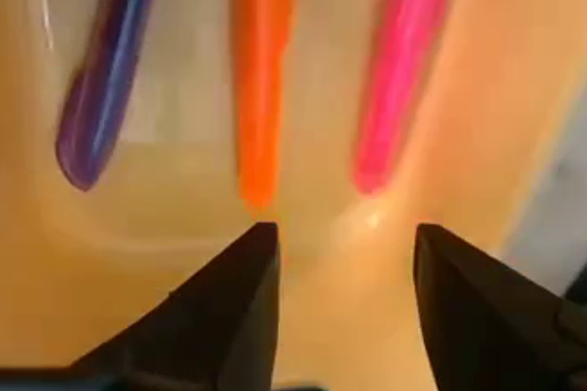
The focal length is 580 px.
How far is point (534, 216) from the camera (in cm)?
25.1
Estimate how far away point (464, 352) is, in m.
0.083
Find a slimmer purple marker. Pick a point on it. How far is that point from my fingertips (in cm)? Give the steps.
Where the fingertips would meet: at (357, 255), depth ≈ 11.0 cm
Slimmer purple marker: at (103, 85), depth ≈ 15.5 cm
Forward = object depth - fingertip depth = 15.5 - 11.0 = 4.5 cm
Right of the fingertips ≈ -6.4 cm
Down from the fingertips ≈ -3.8 cm
Total distance = sqrt(forward^2 + right^2 + down^2) = sqrt(4.5^2 + (-6.4)^2 + (-3.8)^2) = 8.7 cm
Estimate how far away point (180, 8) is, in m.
0.151
